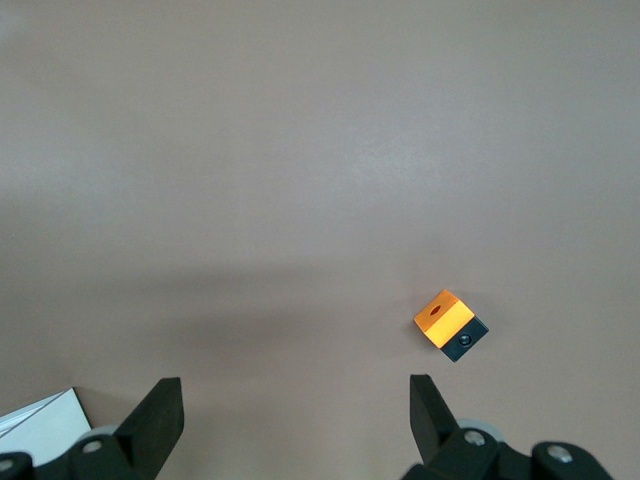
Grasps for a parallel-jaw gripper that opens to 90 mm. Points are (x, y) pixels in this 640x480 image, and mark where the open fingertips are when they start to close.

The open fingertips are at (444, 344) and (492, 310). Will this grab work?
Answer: No

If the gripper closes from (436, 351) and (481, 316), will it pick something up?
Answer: Yes

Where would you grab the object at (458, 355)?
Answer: [[435, 348], [472, 308]]

